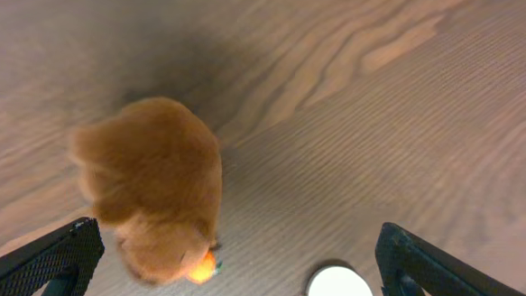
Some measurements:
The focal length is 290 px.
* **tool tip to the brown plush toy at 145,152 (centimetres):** 9.5
